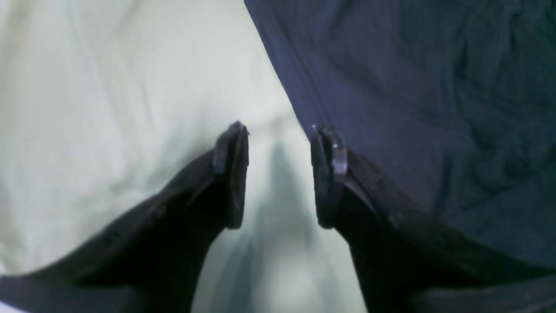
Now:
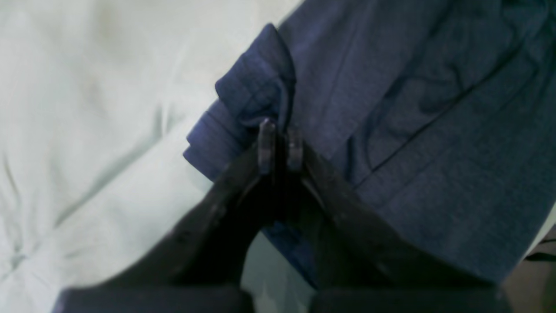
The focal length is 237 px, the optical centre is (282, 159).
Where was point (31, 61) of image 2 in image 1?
[198, 16]
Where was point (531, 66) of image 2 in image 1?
out of view
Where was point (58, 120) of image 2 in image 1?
[208, 72]
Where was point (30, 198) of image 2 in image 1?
[159, 128]
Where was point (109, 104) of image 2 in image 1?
[257, 75]
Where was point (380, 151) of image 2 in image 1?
[466, 185]
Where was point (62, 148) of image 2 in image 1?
[204, 96]
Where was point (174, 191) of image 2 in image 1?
[291, 163]
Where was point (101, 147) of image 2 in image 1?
[239, 107]
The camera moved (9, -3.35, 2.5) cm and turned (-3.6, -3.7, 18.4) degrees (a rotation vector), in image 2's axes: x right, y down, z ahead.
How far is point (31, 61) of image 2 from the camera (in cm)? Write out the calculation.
Same point in image 1: (198, 16)
Lens distortion: too large to triangulate
Estimated depth ≈ 16.8 cm
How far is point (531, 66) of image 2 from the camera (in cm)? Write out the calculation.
Same point in image 1: out of view, so can't triangulate
Estimated depth ≈ 14.7 cm
